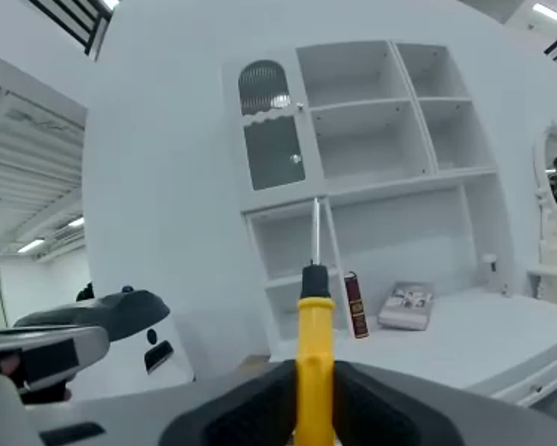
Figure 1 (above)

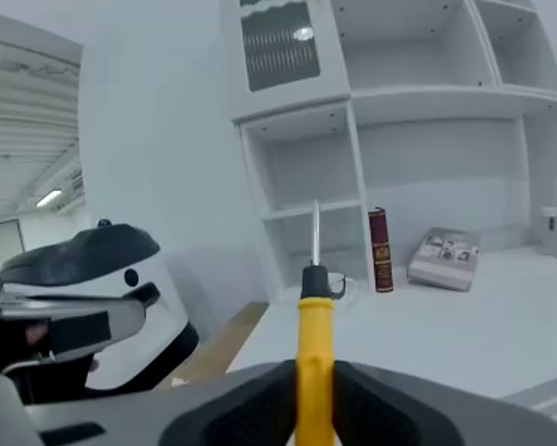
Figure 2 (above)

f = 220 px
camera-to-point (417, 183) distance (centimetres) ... 69.4
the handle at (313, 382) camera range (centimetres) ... 9.0
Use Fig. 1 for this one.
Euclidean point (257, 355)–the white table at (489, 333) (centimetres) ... 92.2
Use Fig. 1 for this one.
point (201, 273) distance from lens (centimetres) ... 107.5
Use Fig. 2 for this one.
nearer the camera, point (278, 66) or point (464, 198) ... point (278, 66)
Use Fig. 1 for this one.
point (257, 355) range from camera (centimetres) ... 92.9
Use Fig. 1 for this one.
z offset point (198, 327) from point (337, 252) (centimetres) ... 33.9
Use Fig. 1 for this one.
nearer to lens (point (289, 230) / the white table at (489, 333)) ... white table at (489, 333)
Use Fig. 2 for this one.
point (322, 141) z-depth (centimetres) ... 76.0
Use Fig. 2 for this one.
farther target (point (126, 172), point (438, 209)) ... point (126, 172)
